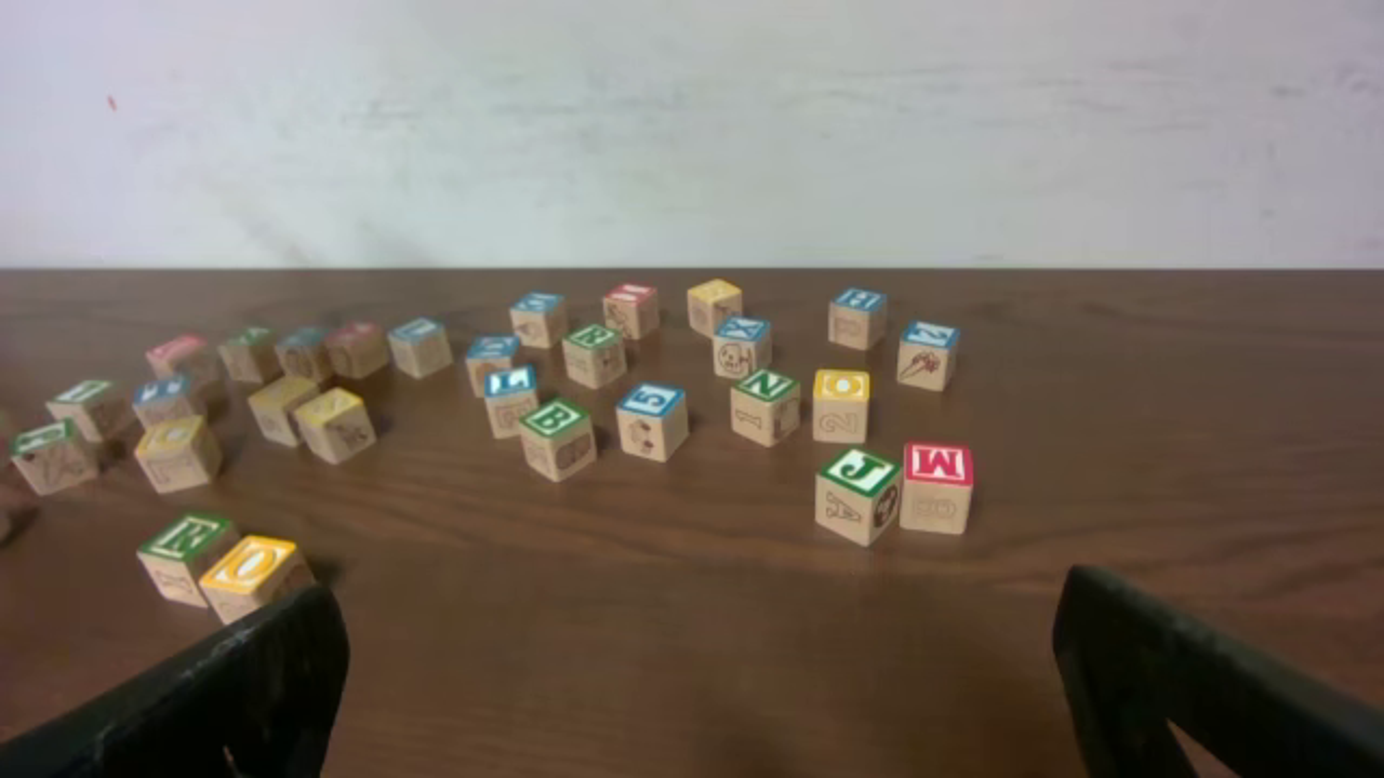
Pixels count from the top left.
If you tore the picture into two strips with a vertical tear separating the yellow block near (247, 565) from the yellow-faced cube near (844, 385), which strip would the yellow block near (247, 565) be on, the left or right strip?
left
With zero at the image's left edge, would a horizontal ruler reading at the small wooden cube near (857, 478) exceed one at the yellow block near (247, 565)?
yes
